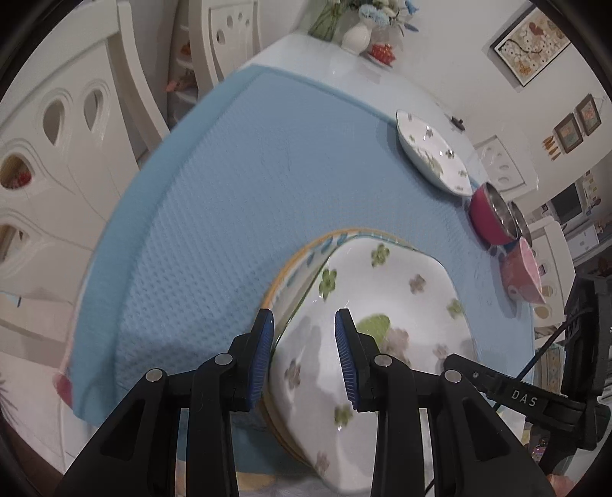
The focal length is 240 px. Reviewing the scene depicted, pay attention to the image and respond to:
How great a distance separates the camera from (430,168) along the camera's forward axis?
27.6cm

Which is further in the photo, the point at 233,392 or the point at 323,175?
the point at 323,175

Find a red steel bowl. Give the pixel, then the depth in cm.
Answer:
(489, 218), 27.3 cm

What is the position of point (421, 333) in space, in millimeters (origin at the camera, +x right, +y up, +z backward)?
(91, -60, -154)

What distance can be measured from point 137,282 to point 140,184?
77mm

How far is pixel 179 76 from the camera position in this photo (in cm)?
67.3

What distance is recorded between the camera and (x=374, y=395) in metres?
0.06

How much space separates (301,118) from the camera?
0.24 metres

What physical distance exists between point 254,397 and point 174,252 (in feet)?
0.36

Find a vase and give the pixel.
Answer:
(355,34)

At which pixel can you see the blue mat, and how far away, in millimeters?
(249, 190), 175 millimeters

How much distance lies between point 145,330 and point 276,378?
0.08 metres

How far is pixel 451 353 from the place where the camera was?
15.5cm

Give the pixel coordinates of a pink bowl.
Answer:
[524, 271]

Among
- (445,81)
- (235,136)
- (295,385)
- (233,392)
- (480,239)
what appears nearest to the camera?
(233,392)

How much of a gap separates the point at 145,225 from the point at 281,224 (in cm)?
10.1

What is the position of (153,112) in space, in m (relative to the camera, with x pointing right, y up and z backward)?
(-0.204, 0.194, -0.226)

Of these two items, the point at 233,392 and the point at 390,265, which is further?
the point at 390,265

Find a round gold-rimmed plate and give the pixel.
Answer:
[306, 252]

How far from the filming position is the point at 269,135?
20.9cm

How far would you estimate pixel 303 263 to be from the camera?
12.7 cm

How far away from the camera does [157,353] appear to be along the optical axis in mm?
108
